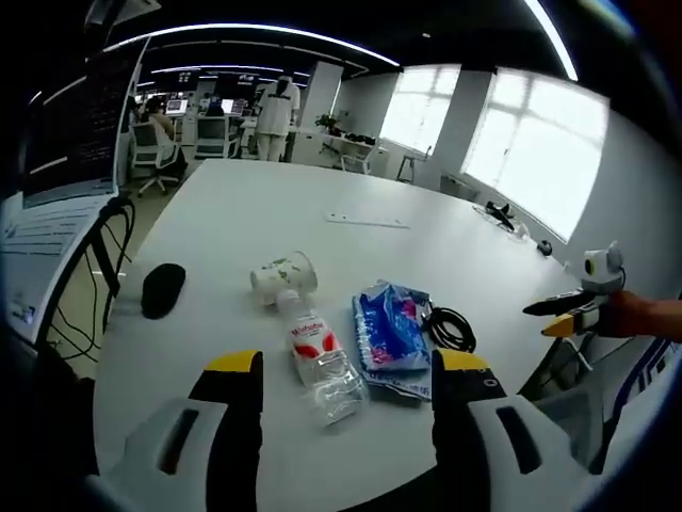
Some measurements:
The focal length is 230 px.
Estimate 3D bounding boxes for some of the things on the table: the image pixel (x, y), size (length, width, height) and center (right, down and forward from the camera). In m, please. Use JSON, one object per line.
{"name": "clear plastic bottle", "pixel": [337, 390], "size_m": [0.170, 0.047, 0.056], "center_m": [-0.038, 0.111, 0.242]}
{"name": "white paper cup", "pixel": [293, 271], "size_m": [0.087, 0.048, 0.063], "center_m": [-0.085, 0.043, 0.314]}

